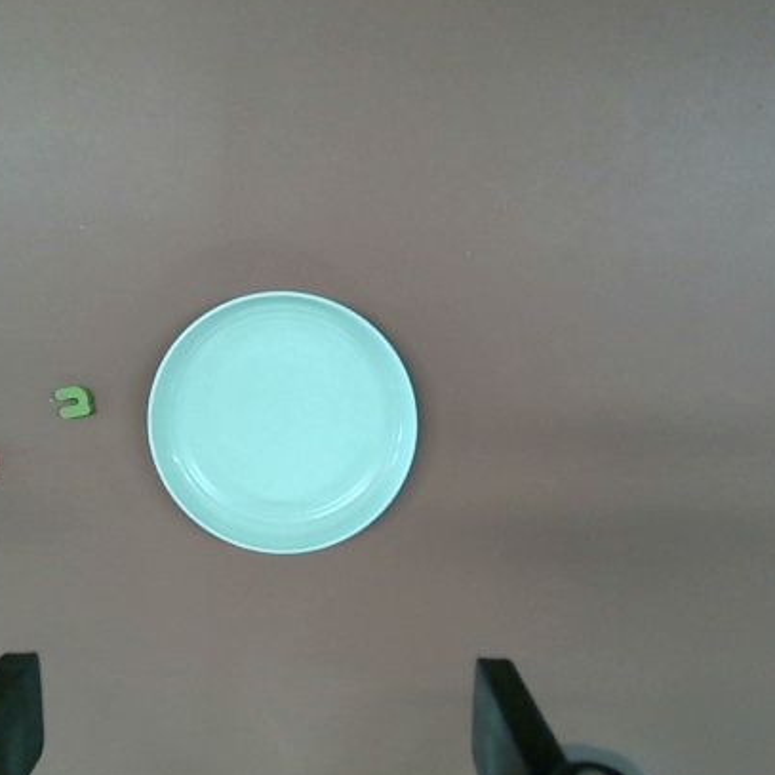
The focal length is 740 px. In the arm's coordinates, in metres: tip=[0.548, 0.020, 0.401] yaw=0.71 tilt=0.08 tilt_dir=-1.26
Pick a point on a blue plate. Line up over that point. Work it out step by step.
Blue plate: at (280, 404)
Going straight down, the gripper lands at: (309, 386)
Offset right in the picture ≈ -0.022 m
Offset up in the picture ≈ -0.014 m
Picture right, in the arm's axes = (cos(yaw), sin(yaw)) = (cos(0.71), sin(0.71)) = (0.758, 0.652)
Picture up, in the arm's axes = (-sin(yaw), cos(yaw)) = (-0.652, 0.758)
Move = offset right · picture right + offset up · picture up = -0.022 · (0.758, 0.652) + (-0.014) · (-0.652, 0.758) = (-0.008, -0.025) m
New position = tip + move = (0.548, 0.020) + (-0.008, -0.025) = (0.540, -0.005) m
Length of the move = √((-0.008)² + (-0.025)²) = 0.026 m
Lined up already (within 0.02 m)? 0.026 ≥ 0.02, so no
